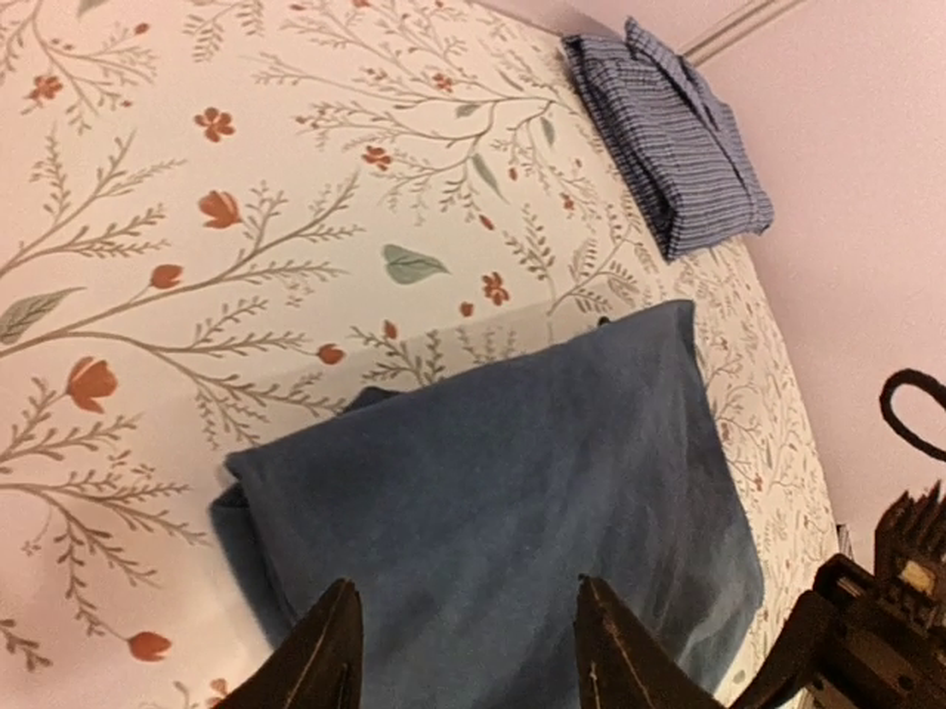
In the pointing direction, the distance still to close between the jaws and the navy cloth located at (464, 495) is 6.3cm.
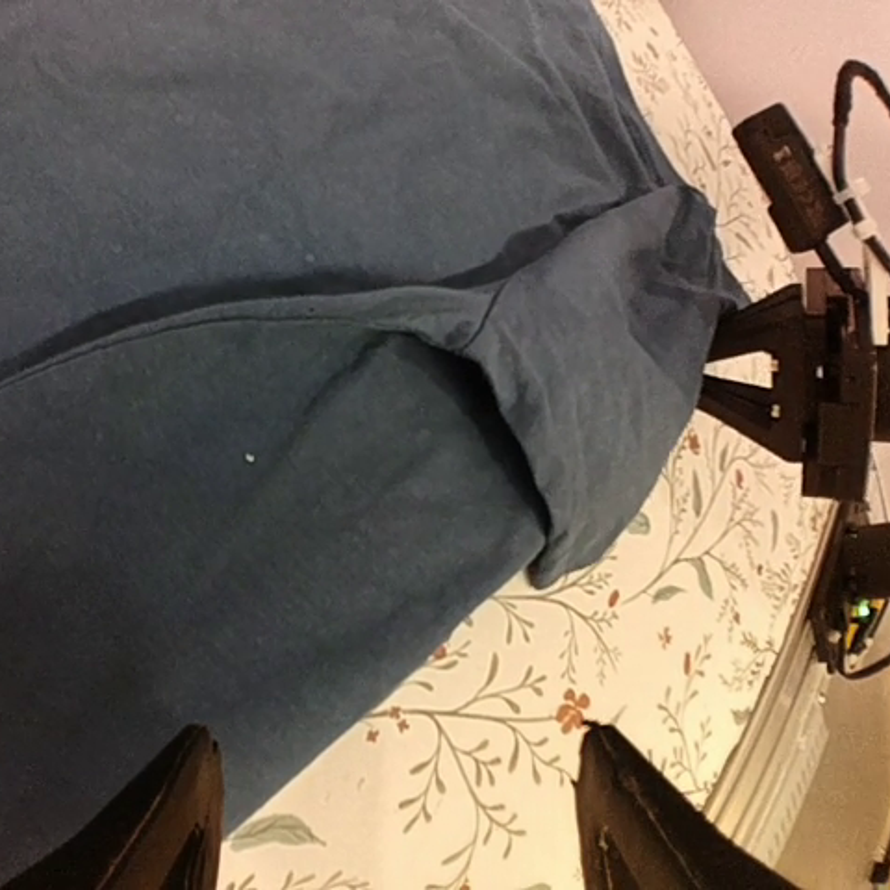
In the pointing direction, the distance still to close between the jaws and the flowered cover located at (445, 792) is 4.5cm.
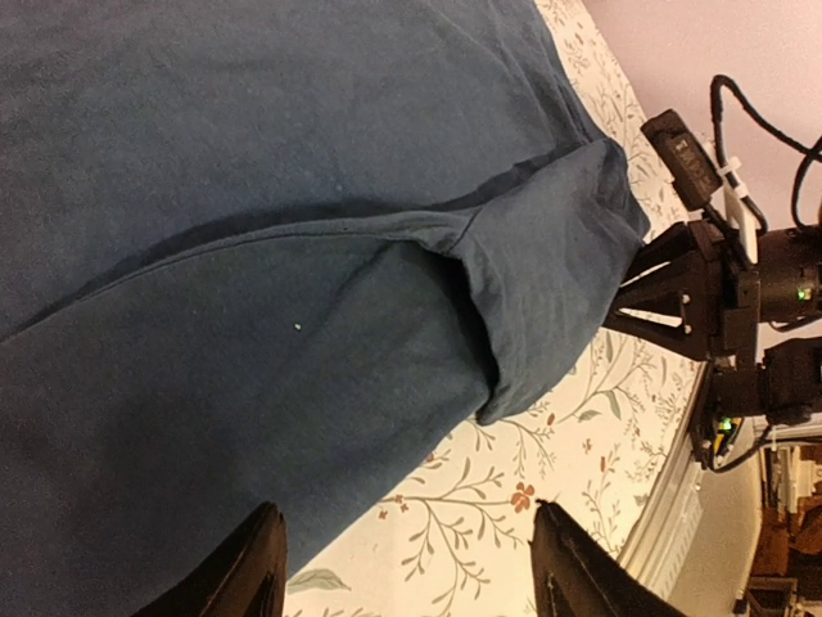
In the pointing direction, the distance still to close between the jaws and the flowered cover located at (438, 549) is 4.7cm.
